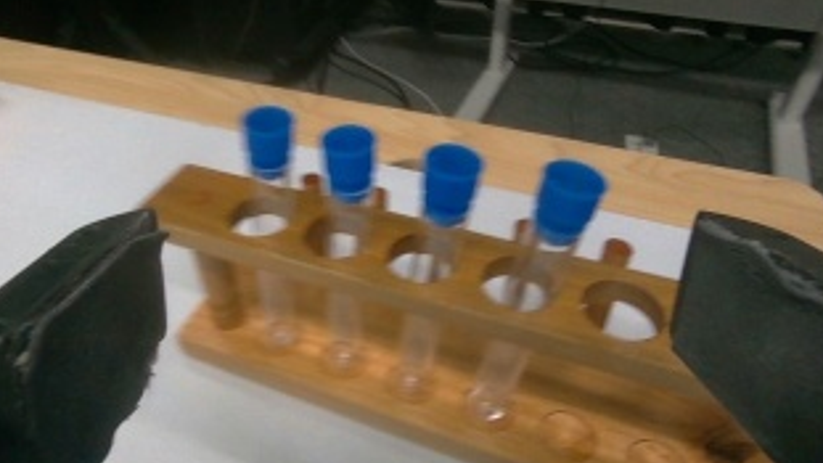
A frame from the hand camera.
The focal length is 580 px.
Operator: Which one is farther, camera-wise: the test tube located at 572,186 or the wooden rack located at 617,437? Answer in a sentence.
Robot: It's the wooden rack.
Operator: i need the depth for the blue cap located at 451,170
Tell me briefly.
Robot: Maybe 0.15 m.
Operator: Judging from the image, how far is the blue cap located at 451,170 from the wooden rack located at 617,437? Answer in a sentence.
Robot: They're about 0.13 m apart.
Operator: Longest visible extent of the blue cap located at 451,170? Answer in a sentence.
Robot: It's about 0.02 m long.
